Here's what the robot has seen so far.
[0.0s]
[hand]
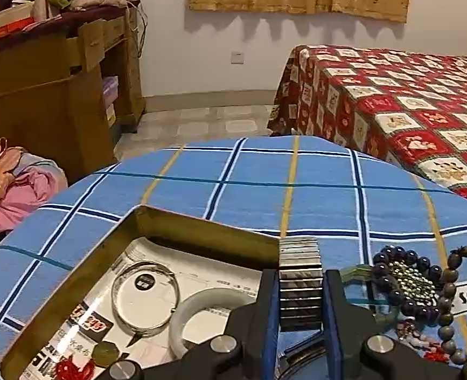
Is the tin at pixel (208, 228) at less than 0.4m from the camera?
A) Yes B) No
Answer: A
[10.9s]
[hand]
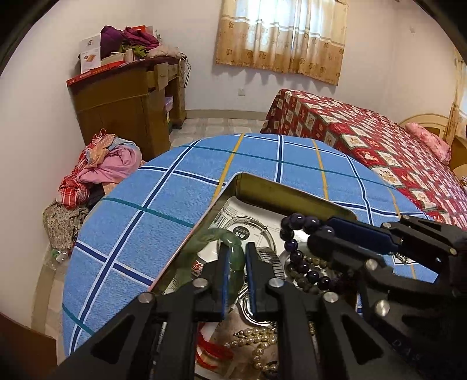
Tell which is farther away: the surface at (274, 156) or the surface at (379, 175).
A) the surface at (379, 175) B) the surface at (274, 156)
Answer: A
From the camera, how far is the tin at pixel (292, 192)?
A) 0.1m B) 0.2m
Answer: B
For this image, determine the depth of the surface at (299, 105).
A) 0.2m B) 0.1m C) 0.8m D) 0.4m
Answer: C
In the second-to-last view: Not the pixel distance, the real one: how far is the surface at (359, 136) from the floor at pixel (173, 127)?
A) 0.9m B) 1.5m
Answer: B
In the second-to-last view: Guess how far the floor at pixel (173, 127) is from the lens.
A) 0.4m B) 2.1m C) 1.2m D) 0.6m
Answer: B
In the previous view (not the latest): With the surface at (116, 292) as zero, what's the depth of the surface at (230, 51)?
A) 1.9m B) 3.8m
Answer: A
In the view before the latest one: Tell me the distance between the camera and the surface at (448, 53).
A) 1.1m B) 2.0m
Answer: B
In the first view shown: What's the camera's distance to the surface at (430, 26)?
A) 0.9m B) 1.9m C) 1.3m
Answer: B
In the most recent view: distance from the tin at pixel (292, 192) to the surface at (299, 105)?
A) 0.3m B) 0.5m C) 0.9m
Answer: C
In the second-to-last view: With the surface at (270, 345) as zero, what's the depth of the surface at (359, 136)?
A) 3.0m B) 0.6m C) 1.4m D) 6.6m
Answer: B
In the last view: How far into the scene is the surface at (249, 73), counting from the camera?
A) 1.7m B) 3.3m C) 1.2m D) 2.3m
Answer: A
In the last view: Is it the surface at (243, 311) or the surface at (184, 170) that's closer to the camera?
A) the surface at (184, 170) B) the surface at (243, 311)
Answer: B
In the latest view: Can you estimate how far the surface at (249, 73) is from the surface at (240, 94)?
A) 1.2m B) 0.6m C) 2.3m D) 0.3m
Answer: D
